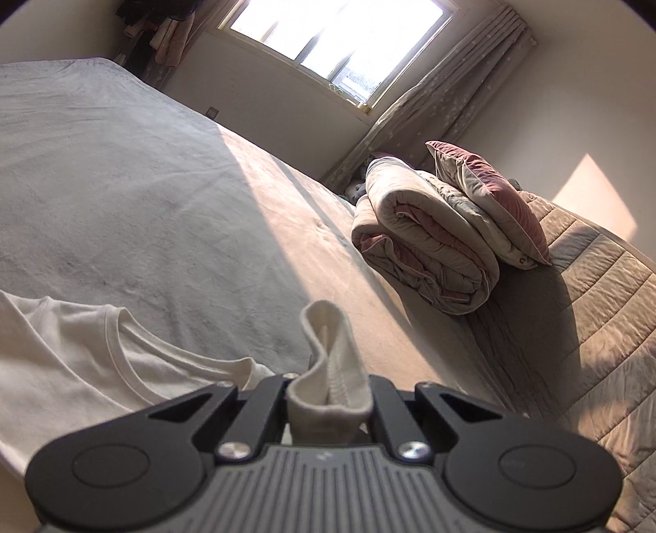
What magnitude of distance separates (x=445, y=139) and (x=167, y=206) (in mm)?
2282

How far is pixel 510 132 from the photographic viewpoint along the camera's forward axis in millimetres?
1573

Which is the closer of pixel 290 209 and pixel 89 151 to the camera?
pixel 89 151

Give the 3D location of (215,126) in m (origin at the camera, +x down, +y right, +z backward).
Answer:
(-0.661, -0.441, -1.071)

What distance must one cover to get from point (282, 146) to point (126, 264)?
2.110 m

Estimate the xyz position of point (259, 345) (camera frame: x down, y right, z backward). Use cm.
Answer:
(6.8, -7.7, -35.9)

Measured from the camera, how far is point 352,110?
202.4cm

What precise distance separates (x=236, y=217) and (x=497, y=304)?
3.000 ft

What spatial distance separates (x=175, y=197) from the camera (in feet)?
1.580

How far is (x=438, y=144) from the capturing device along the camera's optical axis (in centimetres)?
119.6

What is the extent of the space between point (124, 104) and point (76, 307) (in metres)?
0.830

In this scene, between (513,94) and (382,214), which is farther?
(513,94)

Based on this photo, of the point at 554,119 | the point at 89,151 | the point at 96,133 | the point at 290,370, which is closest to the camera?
the point at 290,370

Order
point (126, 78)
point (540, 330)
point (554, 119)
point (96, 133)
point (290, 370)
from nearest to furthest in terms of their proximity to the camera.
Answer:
1. point (290, 370)
2. point (96, 133)
3. point (540, 330)
4. point (126, 78)
5. point (554, 119)

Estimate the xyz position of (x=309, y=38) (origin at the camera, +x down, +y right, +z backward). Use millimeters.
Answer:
(-1950, -108, -1800)

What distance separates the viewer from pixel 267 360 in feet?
1.144

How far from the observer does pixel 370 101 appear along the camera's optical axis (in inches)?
80.49

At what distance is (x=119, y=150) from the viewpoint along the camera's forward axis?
0.473 metres

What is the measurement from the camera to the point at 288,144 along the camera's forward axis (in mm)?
2134

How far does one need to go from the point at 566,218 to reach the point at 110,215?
142.0 centimetres

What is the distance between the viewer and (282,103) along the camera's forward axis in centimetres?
196.7

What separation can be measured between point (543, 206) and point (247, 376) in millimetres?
1375

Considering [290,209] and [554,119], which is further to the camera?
[554,119]
